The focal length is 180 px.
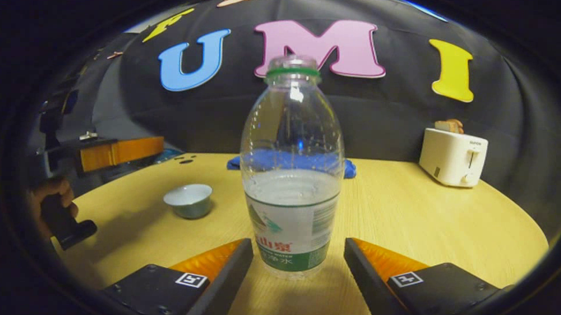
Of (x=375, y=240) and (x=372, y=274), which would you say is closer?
(x=372, y=274)

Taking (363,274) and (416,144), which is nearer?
(363,274)

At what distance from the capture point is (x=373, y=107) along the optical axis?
17.96 inches

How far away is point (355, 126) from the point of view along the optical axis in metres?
0.500

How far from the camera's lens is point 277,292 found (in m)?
0.114

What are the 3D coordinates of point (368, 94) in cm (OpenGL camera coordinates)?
(25.3, 23.1, -44.3)

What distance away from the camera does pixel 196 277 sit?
0.202 ft

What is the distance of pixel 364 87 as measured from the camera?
0.438 metres

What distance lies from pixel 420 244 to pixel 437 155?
36.0 centimetres

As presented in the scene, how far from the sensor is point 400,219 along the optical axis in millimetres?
220

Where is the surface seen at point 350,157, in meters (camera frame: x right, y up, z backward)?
(0.237, 0.007, -0.561)

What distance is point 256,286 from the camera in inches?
4.84

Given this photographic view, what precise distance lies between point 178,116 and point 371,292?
2.450 ft

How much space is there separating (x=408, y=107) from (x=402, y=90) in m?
0.067

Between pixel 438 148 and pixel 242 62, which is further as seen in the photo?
pixel 242 62

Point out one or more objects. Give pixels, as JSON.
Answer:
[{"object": "capless water bottle", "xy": [293, 183]}, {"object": "teacup", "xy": [189, 199]}]

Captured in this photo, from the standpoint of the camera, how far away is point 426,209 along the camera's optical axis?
23.1cm
